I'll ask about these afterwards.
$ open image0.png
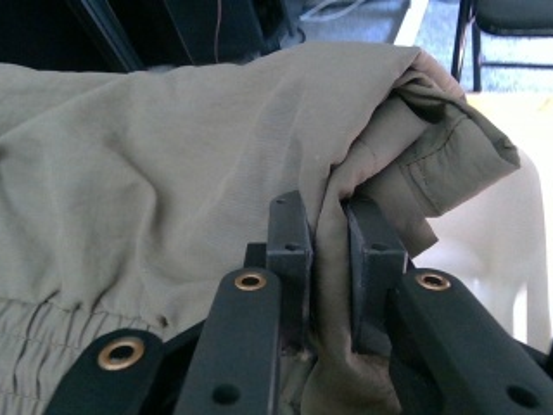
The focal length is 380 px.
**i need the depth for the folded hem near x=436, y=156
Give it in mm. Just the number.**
97

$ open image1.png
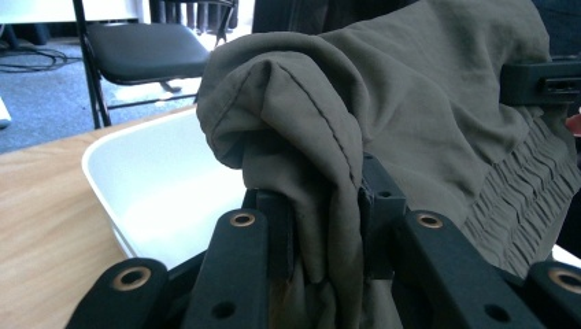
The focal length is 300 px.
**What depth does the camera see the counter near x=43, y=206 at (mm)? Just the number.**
293

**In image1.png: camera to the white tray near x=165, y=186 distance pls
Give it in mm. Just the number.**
318

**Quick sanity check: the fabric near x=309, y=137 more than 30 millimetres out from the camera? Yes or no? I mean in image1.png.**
yes

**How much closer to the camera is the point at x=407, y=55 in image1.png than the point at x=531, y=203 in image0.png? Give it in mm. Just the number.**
58

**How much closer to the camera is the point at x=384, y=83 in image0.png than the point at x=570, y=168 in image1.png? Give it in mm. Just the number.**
85

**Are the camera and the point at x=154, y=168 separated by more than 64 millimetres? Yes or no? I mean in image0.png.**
yes

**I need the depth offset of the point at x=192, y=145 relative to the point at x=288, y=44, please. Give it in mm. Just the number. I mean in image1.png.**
225

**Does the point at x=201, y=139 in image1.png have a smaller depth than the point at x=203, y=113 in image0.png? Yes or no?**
no

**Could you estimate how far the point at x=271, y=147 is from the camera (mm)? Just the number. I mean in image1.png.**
87

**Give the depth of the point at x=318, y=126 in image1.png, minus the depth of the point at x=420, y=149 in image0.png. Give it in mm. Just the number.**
-22

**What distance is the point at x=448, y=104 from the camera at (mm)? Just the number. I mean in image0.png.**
95

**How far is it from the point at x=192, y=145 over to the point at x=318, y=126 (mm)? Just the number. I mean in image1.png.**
265

